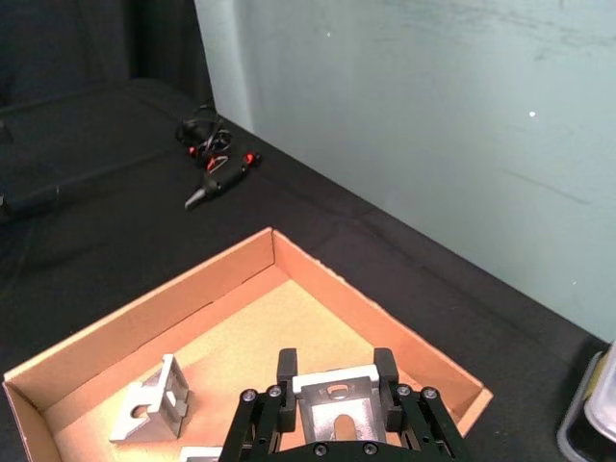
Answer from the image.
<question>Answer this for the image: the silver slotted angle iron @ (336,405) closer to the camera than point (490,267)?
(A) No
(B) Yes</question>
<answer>B</answer>
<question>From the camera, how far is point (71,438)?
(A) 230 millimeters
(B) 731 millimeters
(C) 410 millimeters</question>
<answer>A</answer>
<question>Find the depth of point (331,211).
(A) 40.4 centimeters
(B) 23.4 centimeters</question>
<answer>A</answer>
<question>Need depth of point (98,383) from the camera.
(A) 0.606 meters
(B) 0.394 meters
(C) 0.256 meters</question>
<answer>C</answer>
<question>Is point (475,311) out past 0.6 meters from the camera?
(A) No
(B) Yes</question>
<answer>A</answer>
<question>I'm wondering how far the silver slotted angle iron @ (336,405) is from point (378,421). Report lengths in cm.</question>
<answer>1.7 centimeters.</answer>
